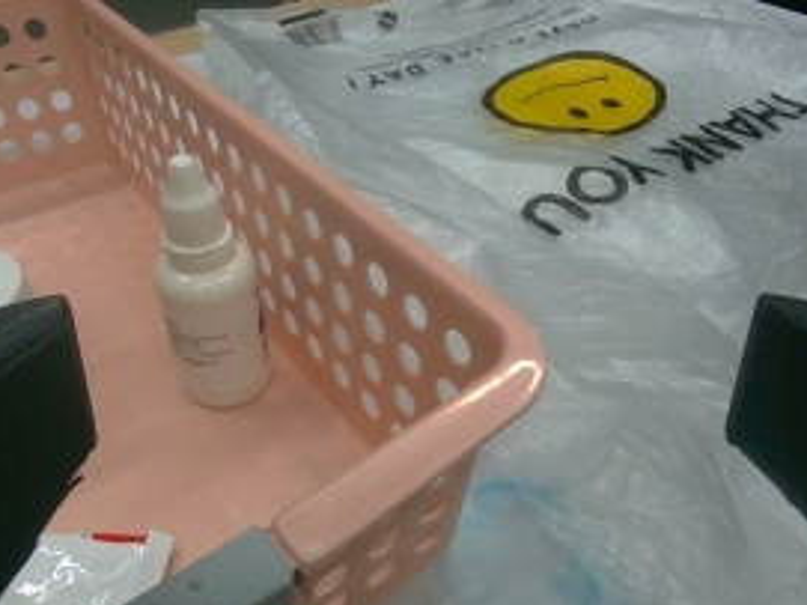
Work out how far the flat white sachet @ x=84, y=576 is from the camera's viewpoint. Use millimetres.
175 mm
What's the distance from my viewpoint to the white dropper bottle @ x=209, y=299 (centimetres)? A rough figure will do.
19 cm
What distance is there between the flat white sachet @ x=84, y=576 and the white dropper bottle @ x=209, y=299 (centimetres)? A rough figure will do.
8 cm
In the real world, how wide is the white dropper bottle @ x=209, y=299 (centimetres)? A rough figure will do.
3 cm
